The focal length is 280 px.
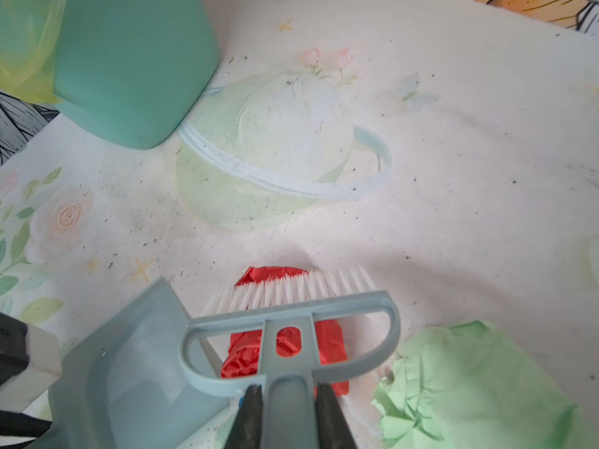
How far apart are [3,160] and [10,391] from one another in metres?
0.465

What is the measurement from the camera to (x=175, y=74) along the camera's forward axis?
1.020 ft

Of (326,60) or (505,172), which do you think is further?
(326,60)

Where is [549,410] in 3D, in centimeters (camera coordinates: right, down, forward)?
(13.5, 9.4, 15.2)

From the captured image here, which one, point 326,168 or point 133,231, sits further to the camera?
point 133,231

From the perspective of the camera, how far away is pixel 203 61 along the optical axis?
0.340 m

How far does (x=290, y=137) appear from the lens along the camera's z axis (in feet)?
0.973

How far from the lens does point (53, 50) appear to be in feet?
0.722

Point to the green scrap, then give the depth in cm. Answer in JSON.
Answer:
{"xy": [475, 391], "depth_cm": 16.4}

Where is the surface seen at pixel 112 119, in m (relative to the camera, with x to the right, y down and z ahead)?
(-0.193, -0.100, 0.289)

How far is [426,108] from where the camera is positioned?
0.273 meters

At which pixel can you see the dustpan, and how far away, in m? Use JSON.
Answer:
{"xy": [139, 365], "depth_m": 0.234}

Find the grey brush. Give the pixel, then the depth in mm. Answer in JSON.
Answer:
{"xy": [288, 318], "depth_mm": 119}

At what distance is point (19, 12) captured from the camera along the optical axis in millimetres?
185

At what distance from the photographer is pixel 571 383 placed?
17.2cm

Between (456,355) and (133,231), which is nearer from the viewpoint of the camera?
(456,355)

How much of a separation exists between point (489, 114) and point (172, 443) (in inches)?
14.25

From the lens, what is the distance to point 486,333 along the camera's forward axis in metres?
0.170

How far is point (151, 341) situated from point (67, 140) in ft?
1.032

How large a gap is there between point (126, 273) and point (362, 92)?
0.294 m

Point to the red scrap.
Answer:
(239, 357)
